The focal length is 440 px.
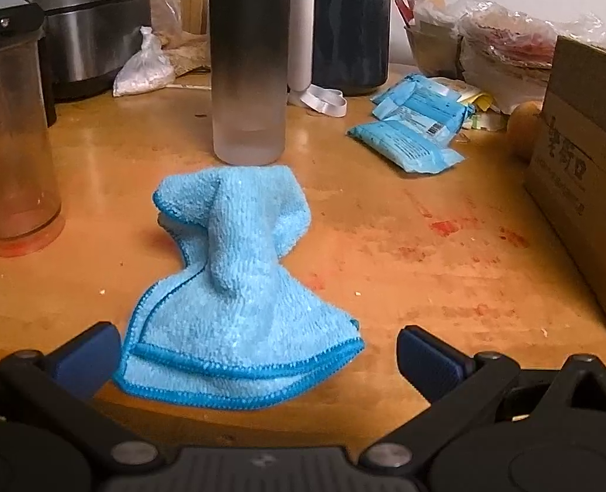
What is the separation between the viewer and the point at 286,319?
0.745 ft

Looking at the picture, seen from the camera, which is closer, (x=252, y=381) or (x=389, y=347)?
(x=252, y=381)

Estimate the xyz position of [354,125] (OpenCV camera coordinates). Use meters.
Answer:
(0.066, -0.149, 0.529)

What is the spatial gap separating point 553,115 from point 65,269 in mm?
440

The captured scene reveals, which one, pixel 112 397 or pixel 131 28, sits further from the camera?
pixel 131 28

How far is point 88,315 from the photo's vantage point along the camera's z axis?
24.0 cm

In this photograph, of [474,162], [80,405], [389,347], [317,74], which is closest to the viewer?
[80,405]

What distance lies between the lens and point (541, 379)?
8.9 centimetres

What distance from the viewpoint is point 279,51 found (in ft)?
1.203

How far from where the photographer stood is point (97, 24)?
0.547 metres

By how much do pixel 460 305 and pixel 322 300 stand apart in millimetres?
91

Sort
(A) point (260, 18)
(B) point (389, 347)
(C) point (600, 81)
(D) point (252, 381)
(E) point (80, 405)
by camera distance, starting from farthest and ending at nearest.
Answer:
(A) point (260, 18), (C) point (600, 81), (B) point (389, 347), (D) point (252, 381), (E) point (80, 405)

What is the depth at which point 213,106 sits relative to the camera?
1.307ft

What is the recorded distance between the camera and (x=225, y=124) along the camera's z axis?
1.307 ft

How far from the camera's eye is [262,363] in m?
0.187

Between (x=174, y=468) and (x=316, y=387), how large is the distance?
16.7cm

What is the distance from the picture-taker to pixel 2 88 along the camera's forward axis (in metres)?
0.212

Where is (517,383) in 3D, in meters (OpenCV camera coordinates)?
(0.050, 0.032, 0.089)

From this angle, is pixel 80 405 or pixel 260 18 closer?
pixel 80 405

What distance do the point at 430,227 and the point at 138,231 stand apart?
231 millimetres

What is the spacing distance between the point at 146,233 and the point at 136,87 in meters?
0.406

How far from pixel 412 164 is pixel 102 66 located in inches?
19.62

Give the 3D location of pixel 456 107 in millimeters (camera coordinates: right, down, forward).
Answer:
(188, -163, 483)
